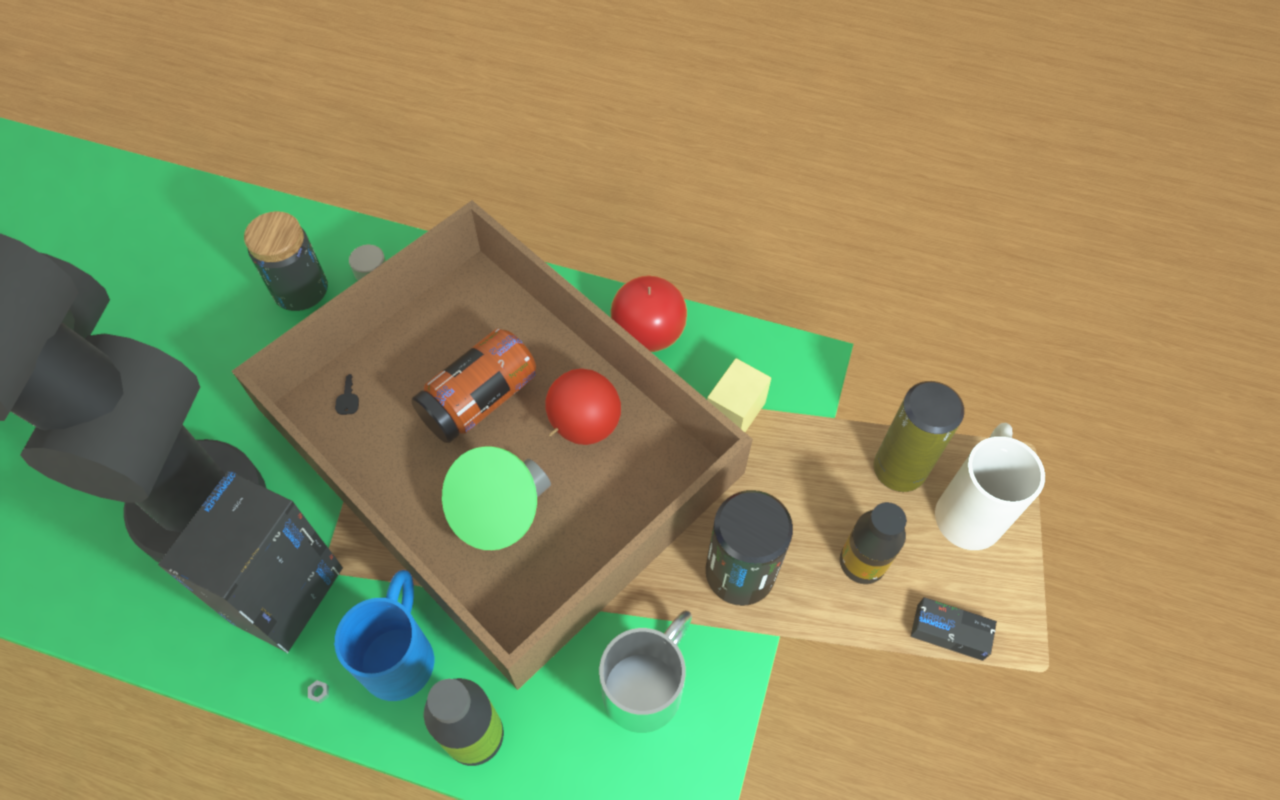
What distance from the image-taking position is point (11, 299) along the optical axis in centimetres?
66.6

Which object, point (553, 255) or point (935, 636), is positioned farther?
point (553, 255)

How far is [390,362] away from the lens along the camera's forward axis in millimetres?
1035

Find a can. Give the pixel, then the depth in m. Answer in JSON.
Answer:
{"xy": [918, 435], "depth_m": 0.867}

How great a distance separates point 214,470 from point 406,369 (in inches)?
8.56

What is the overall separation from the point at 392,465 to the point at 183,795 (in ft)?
3.459

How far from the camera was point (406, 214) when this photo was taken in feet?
7.460

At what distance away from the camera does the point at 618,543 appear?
93.9 cm

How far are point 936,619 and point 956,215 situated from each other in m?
1.603

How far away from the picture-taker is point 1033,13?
8.588 ft

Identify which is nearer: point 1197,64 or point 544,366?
point 544,366

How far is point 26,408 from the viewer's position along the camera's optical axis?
0.712 metres

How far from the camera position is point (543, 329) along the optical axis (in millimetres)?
1056

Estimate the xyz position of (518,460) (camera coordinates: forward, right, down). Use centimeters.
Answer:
(89.2, -11.0, 5.5)

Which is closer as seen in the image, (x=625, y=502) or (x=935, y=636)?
(x=935, y=636)

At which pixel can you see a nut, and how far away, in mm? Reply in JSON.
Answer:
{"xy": [314, 688], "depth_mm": 872}

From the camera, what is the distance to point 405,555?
33.70 inches

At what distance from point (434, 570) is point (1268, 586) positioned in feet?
5.480

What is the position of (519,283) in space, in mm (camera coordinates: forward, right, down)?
(1081, -132, -127)
